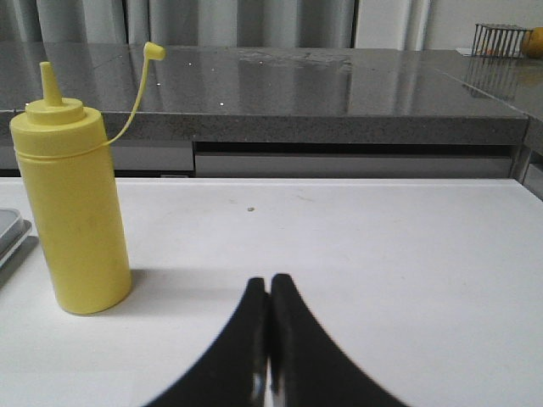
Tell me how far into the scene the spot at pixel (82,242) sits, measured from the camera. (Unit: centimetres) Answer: The z-distance from the camera to the spot at pixel (82,242) is 32.4 centimetres.
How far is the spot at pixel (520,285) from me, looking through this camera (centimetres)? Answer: The spot at pixel (520,285) is at a depth of 40.1 centimetres.
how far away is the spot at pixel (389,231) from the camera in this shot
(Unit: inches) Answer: Relative to the camera, the spot at pixel (389,231) sits at a depth of 19.0 inches.
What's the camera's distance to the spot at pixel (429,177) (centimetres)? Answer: The spot at pixel (429,177) sits 61.7 centimetres from the camera.
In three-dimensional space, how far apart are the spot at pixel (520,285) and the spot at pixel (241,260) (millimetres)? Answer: The spot at pixel (520,285) and the spot at pixel (241,260) sit about 270 millimetres from each other.
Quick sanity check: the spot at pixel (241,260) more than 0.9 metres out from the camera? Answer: No.
